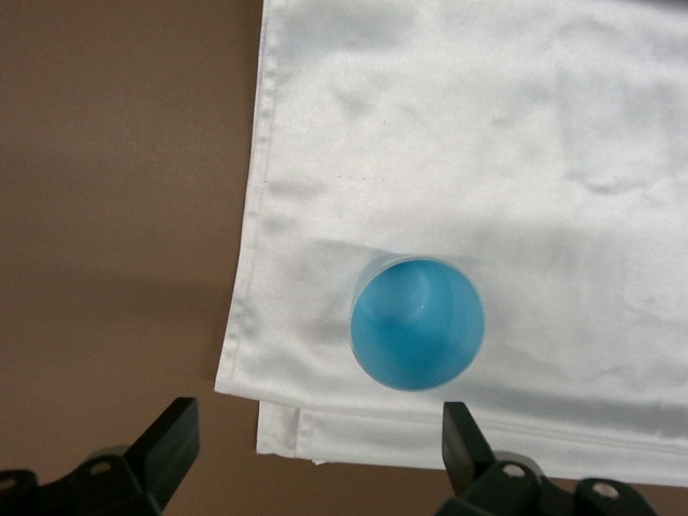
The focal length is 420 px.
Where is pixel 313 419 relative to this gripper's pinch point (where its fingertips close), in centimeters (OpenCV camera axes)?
(-1.5, 5.7, 15.0)

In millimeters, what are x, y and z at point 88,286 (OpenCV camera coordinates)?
(-187, 17, 299)

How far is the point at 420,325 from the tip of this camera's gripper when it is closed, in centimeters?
15.5

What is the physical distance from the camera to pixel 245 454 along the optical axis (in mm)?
325

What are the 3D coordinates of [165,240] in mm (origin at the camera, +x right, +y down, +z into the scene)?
(-131, -16, 297)

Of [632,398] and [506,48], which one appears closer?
[506,48]

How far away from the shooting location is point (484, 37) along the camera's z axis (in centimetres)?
28.1

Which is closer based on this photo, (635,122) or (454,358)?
(454,358)

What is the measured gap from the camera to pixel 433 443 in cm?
32.4

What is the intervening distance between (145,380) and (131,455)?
22.0cm

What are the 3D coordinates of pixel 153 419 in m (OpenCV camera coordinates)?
(-0.149, 0.120, 0.317)

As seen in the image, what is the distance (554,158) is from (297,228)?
0.631ft

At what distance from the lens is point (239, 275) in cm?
30.2

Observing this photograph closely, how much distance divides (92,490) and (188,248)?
0.724 ft

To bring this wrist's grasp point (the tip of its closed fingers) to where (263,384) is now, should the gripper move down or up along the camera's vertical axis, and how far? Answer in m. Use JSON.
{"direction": "down", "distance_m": 0.026}

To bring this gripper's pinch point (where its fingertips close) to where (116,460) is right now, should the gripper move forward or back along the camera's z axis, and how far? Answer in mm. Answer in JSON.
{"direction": "back", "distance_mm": 56}

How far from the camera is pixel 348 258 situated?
303mm

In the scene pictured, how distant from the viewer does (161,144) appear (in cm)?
28.8

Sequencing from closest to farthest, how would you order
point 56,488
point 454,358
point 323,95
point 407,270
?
point 56,488, point 454,358, point 323,95, point 407,270

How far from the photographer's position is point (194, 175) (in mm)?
292

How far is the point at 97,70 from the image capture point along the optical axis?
0.28 meters

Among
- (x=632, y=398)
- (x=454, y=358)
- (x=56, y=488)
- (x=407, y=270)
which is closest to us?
(x=56, y=488)

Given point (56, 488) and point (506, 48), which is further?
point (506, 48)

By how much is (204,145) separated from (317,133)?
7.9 cm

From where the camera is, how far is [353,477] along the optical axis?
0.33 metres

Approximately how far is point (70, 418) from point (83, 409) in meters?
0.01

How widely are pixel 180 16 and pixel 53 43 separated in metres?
0.09
